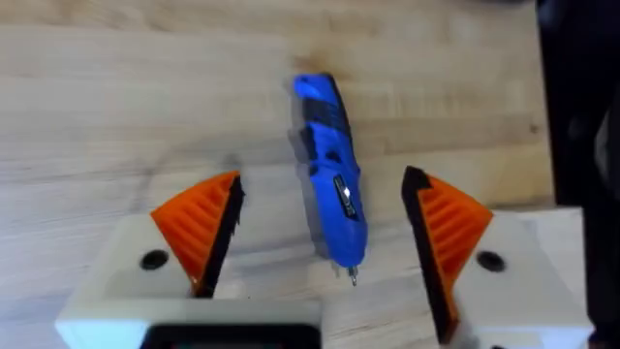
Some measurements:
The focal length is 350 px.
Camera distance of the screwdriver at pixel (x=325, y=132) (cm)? 35.3cm
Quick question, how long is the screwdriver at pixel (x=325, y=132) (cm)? 21.9cm
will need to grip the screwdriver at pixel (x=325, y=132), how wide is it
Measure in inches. 1.9in
